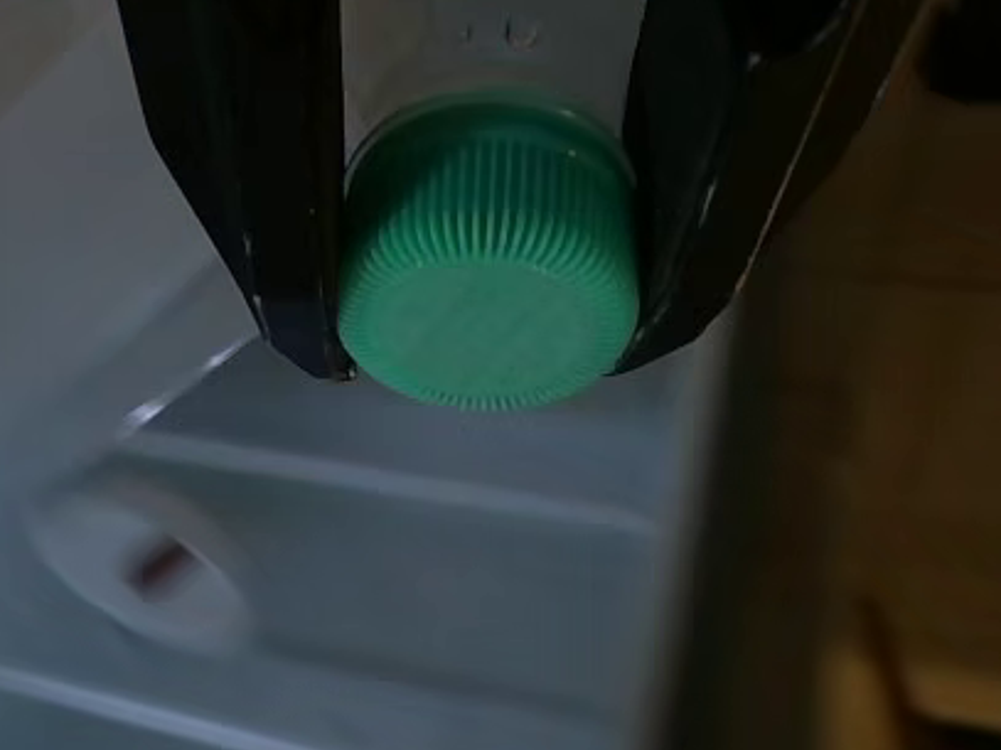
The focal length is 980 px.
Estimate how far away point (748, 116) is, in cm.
6.7
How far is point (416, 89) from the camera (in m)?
0.10
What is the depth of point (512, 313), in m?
0.09
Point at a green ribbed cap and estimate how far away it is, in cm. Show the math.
Pixel: (490, 293)
Opposite edges: (489, 99), (489, 406)
Apparent span = 406 - 99 = 307 px
True span ≈ 2.9 cm
Depth = focal length × true span / apparent span = 980 × 2.9 / 307 = 9.3 cm
